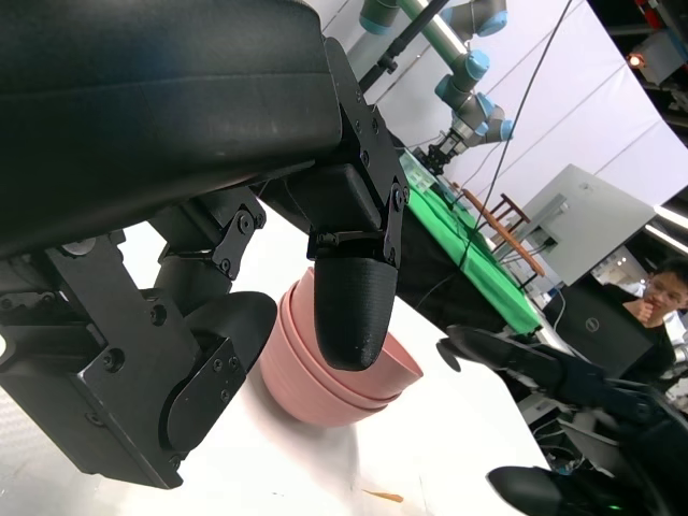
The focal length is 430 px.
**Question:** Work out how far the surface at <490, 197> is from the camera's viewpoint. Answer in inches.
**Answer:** 91.8 in

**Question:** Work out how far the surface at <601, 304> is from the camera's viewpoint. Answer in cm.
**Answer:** 154.2 cm

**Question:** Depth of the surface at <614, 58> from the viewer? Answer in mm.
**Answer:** 2056 mm

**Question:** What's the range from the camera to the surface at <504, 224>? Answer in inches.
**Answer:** 67.2 in

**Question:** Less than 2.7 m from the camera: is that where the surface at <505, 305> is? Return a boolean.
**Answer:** True

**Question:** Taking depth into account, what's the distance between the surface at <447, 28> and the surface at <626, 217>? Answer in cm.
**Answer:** 87.4 cm

